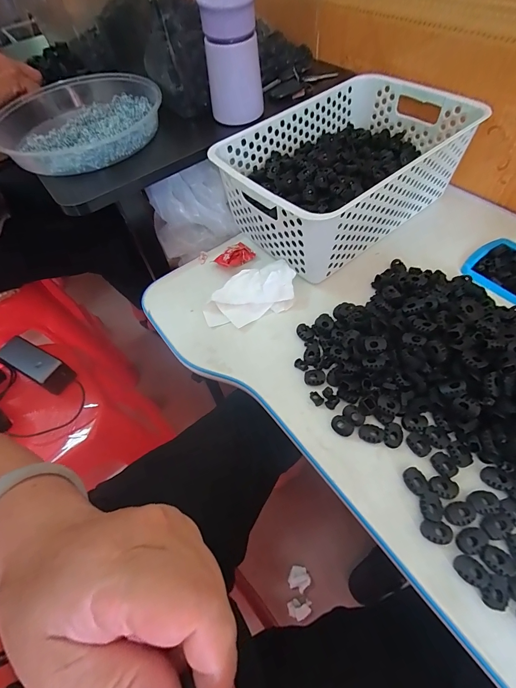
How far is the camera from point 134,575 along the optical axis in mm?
117

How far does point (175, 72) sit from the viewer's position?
490 mm

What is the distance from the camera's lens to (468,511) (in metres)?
0.269

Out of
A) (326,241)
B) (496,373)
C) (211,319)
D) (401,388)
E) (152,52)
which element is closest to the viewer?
(496,373)

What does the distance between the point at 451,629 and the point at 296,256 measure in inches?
14.40

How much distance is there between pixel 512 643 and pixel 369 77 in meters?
0.667

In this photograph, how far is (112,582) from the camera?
114 millimetres

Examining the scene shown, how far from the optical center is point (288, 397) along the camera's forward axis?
34.9cm

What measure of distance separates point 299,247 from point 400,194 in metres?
0.141

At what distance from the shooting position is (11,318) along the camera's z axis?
77.5 cm

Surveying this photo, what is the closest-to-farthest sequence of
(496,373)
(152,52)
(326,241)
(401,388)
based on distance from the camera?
1. (496,373)
2. (401,388)
3. (326,241)
4. (152,52)

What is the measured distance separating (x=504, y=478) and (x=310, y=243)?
28.4 centimetres

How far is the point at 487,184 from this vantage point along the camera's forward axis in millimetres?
489

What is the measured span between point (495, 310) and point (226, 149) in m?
0.377

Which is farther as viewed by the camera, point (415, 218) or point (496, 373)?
point (415, 218)

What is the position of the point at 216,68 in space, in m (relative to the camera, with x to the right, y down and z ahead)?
(-0.054, -0.359, 0.437)

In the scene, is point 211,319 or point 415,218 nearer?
point 211,319

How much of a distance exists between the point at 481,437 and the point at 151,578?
28.8 centimetres

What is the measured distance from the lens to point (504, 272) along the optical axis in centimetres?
41.8

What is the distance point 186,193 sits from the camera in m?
0.504

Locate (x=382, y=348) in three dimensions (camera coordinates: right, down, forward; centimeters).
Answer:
(12.4, 0.4, 33.5)

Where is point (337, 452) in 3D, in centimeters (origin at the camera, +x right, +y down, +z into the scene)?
(7.4, 10.2, 31.4)

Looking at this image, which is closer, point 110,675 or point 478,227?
point 110,675
